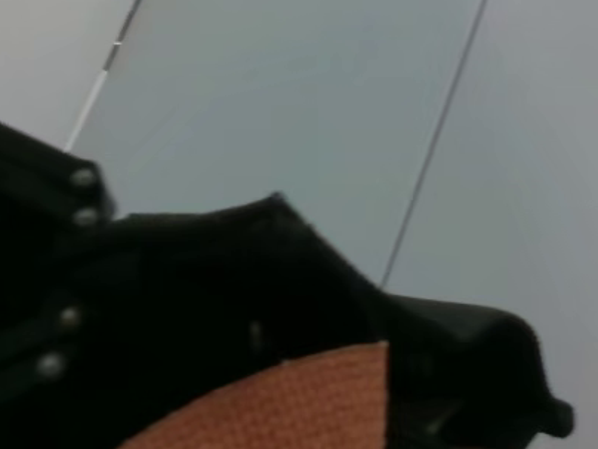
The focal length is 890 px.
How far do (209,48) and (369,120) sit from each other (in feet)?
0.700

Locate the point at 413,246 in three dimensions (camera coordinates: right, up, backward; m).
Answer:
(0.077, -0.015, -0.603)

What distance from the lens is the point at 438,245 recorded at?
0.592 meters

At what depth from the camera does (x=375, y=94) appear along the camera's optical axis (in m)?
0.681

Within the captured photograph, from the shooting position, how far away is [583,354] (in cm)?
51.3

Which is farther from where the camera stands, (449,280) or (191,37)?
(191,37)

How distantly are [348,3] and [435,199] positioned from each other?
0.718 feet

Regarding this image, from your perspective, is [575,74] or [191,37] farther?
[191,37]

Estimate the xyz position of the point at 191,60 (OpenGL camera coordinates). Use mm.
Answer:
(-99, 152, -824)

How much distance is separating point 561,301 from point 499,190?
3.40 inches

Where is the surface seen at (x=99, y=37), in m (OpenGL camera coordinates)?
(-0.194, 0.183, -0.878)

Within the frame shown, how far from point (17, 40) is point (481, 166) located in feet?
1.502

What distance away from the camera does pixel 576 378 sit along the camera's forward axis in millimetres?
511

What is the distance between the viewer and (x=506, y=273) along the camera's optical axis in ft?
1.825

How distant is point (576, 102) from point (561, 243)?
0.308 feet

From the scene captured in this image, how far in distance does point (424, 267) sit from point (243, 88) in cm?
27.2

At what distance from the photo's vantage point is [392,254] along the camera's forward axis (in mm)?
615

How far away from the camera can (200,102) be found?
80.0 cm

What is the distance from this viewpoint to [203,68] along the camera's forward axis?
813mm

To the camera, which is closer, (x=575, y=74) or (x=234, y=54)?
(x=575, y=74)

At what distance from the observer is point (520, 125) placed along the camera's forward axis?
0.585 m
